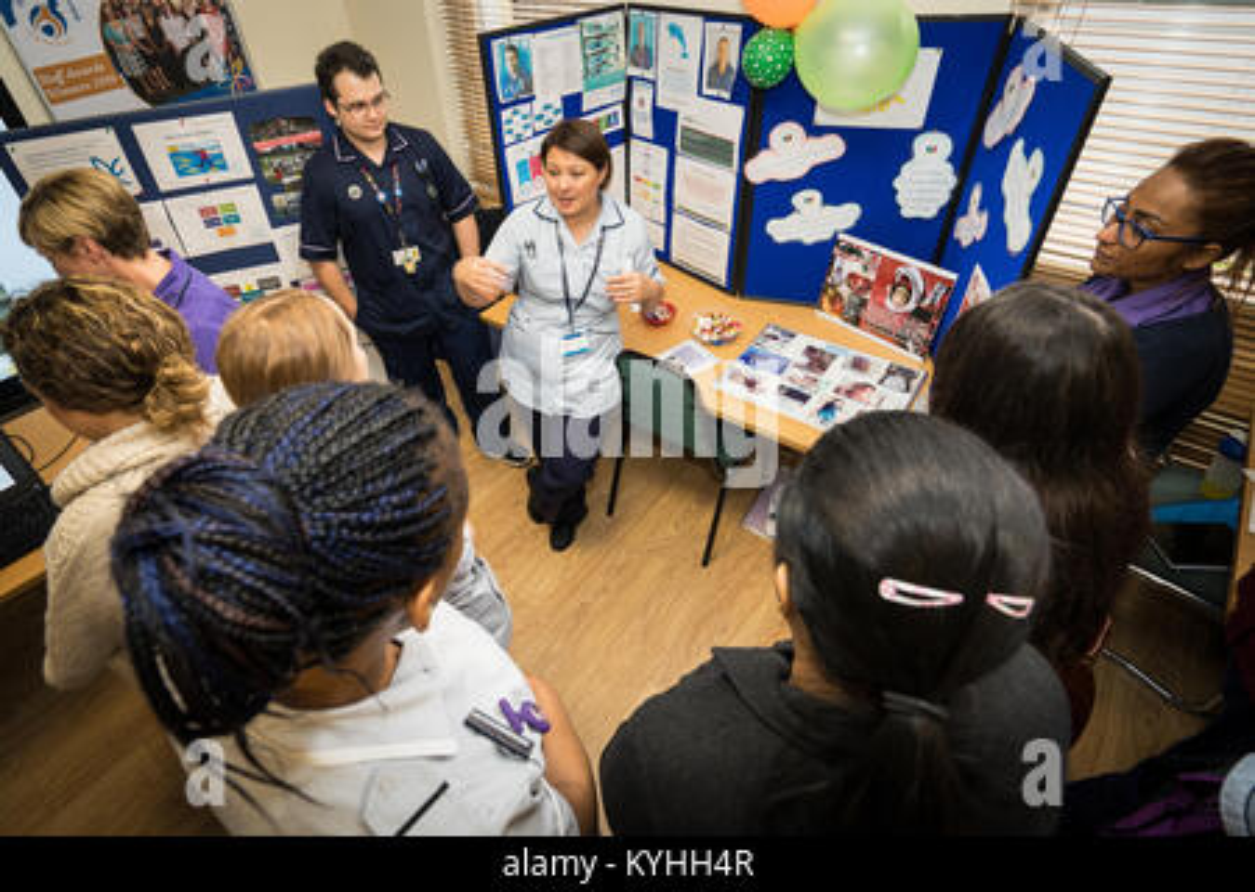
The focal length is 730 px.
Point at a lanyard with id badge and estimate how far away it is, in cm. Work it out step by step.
Pixel: (575, 338)
Opposite edges: (559, 227), (573, 358)
Size in pixels = √((573 - 559)² + (358 - 227)²) = 132 px
True size ≈ 32.3 cm
Distance = focal length × true size / size in pixels = 730 × 32.3 / 132 = 178.6 cm
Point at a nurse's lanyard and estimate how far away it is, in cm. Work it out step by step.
Pixel: (394, 213)
Opposite edges: (363, 165), (411, 274)
Size in pixels = √((411 - 363)² + (274 - 165)²) = 119 px
True size ≈ 31.0 cm
Distance = focal length × true size / size in pixels = 730 × 31.0 / 119 = 190.2 cm
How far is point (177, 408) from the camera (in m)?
1.055
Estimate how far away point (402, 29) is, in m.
2.514
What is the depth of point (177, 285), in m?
1.432
